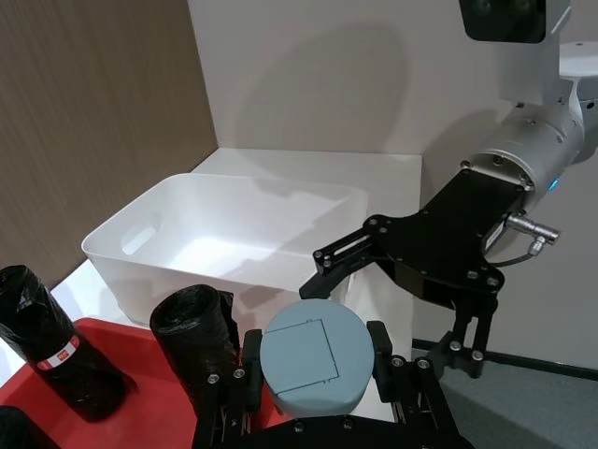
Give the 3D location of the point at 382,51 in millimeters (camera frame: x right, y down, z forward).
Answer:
(151, -311, 676)

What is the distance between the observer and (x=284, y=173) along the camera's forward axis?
0.764 metres

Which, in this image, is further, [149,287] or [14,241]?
[14,241]

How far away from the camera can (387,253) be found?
0.215 m

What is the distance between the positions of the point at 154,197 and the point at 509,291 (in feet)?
2.847

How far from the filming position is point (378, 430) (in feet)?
0.398

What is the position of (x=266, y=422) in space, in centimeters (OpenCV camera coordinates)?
(-3.0, 17.5, 31.8)

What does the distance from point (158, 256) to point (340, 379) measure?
1.402 ft

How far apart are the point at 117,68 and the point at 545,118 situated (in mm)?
608

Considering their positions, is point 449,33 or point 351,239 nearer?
point 351,239

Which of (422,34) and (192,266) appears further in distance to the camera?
(422,34)

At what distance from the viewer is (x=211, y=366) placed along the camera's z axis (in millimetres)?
252

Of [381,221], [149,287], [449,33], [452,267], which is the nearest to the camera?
[452,267]

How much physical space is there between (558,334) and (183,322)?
106.7cm

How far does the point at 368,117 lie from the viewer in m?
0.754

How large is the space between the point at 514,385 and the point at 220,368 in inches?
42.96

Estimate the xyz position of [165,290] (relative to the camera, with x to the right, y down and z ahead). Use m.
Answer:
(-0.140, 0.072, 0.380)

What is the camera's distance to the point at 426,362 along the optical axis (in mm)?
151

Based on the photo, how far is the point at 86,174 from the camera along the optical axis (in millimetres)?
564

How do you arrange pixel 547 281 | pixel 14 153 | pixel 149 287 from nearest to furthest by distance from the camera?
1. pixel 149 287
2. pixel 14 153
3. pixel 547 281

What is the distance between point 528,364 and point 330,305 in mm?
1157

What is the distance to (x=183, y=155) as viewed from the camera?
0.791m

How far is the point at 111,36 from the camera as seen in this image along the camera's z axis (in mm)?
579
